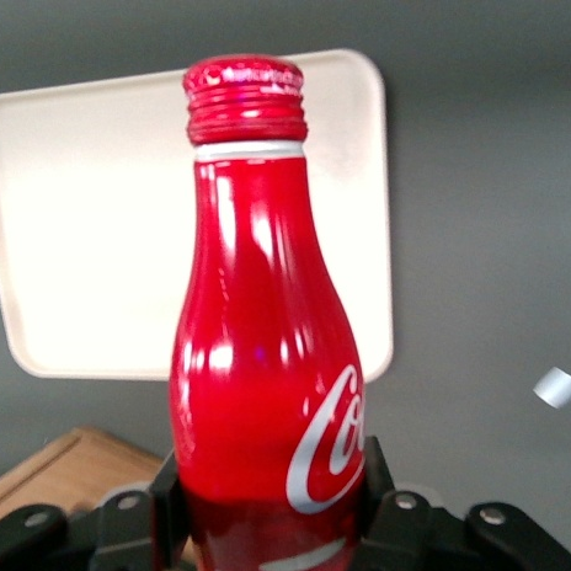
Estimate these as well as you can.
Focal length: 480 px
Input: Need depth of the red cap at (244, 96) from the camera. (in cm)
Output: approx. 10 centimeters
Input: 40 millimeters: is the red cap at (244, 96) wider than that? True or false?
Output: false
